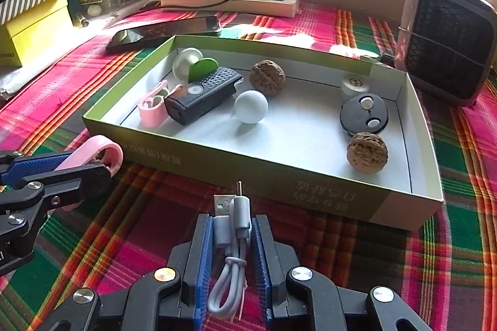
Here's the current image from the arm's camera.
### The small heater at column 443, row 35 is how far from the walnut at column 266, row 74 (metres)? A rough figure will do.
0.20

